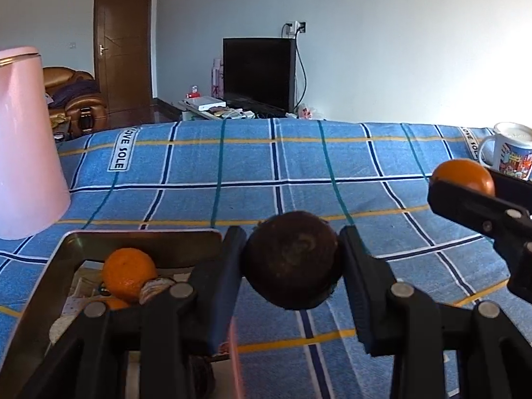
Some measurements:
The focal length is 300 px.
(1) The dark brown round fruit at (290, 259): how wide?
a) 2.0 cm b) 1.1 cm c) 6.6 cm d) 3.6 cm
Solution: d
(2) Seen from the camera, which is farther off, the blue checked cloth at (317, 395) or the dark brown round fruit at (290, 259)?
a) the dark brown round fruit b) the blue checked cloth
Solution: b
